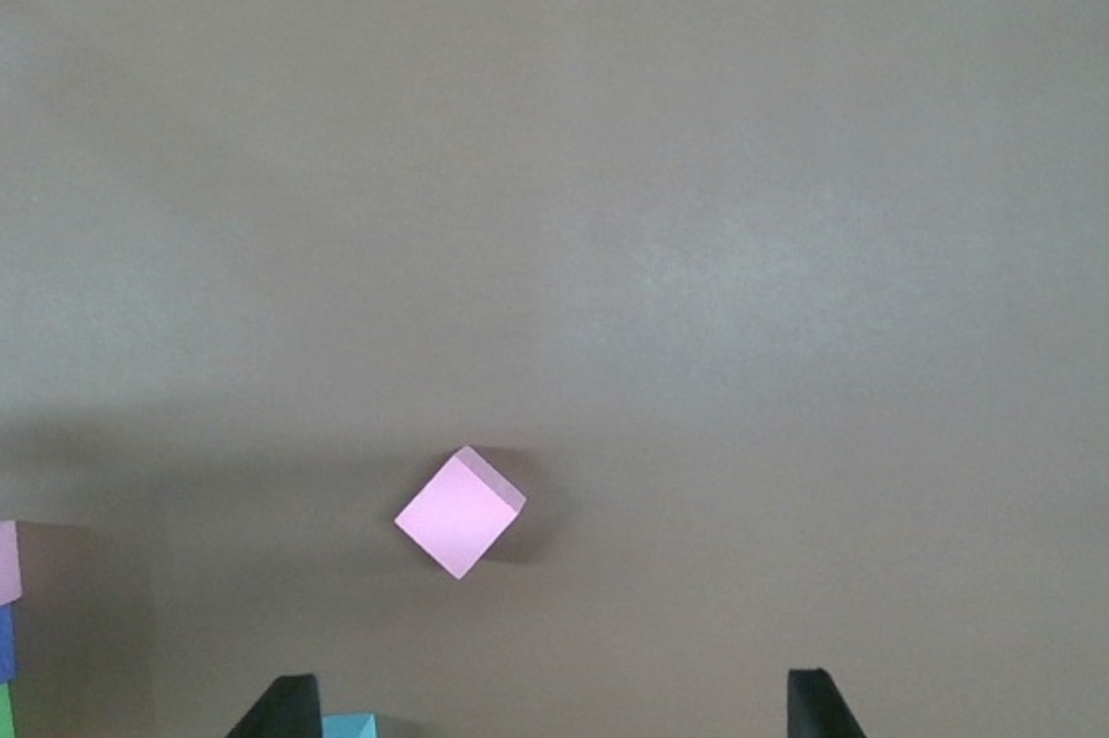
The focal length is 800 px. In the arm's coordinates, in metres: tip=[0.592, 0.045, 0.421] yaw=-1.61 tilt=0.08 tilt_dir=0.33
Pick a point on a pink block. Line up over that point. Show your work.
Pink block: at (470, 503)
Going straight down, the gripper lands at: (606, 450)
Error right in the image ≈ -0.089 m
Error up in the image ≈ -0.027 m
Image right, in the arm's axes = (cos(yaw), sin(yaw)) = (cos(-1.61), sin(-1.61)) = (-0.039, -0.999)
Image up, in the arm's axes = (-sin(yaw), cos(yaw)) = (0.999, -0.039)
Move = error right × image right + error up × image up = -0.089 × (-0.039, -0.999) + (-0.027) × (0.999, -0.039) = (-0.024, 0.090) m
Target = tip + move = (0.592, 0.045) + (-0.024, 0.090) = (0.568, 0.135) m
Distance to move = √((-0.024)² + 0.090²) = 0.093 m
Lined up already (within 0.02 m)? 0.093 ≥ 0.02, so no
